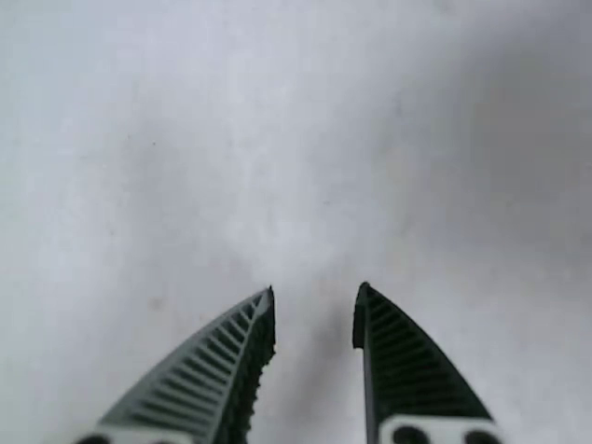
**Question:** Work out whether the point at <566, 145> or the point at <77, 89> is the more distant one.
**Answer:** the point at <77, 89>

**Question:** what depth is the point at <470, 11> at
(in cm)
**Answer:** 14.7 centimetres

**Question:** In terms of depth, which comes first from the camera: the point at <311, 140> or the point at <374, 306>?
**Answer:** the point at <374, 306>

